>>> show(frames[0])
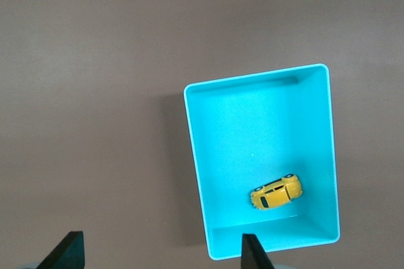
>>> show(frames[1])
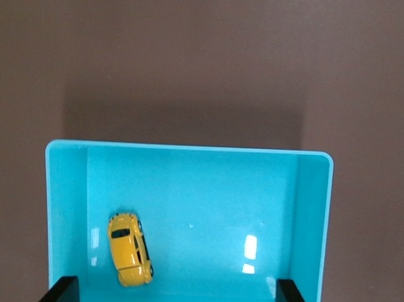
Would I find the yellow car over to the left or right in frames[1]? left
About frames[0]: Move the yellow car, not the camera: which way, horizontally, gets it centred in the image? left
